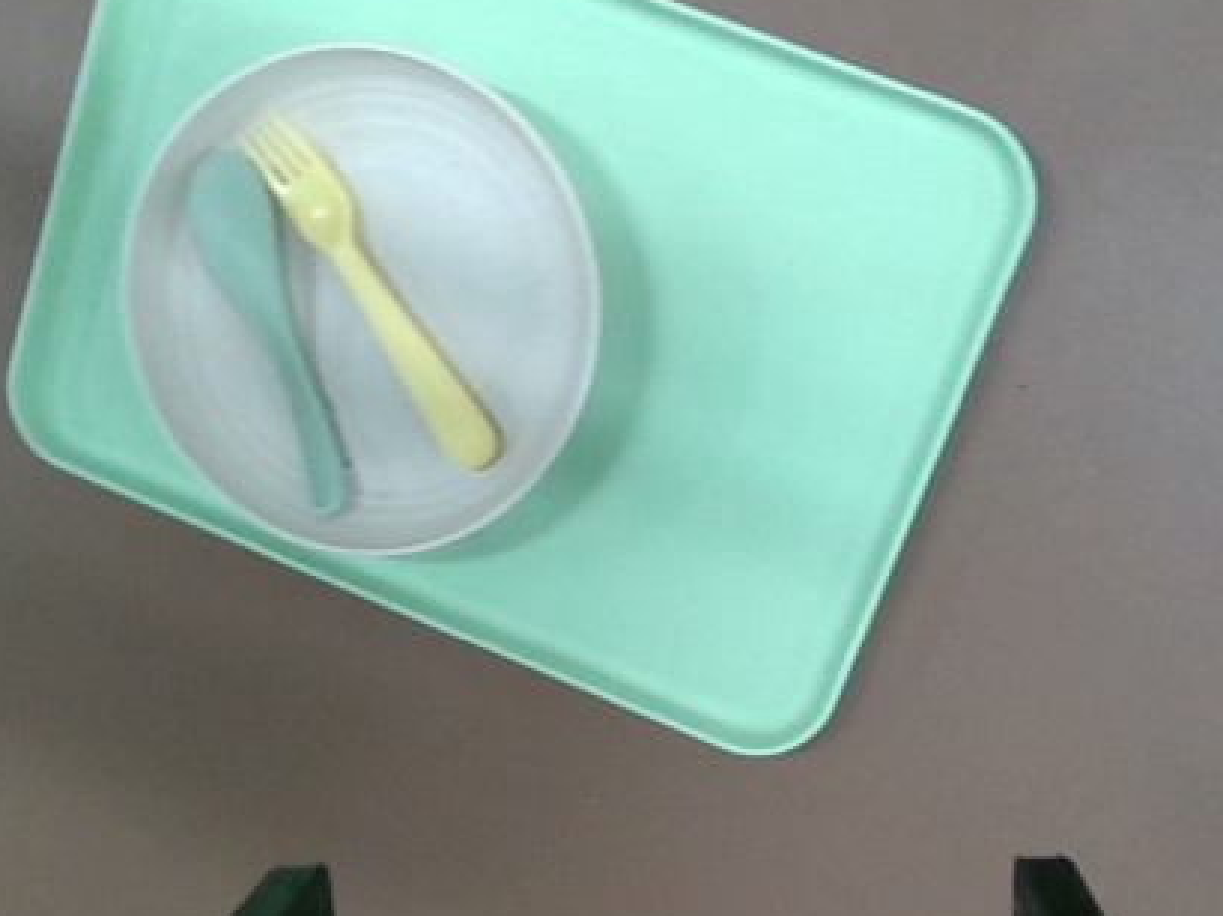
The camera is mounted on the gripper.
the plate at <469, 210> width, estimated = 19.2 centimetres
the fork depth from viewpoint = 45.8 centimetres
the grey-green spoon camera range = 44.8 centimetres
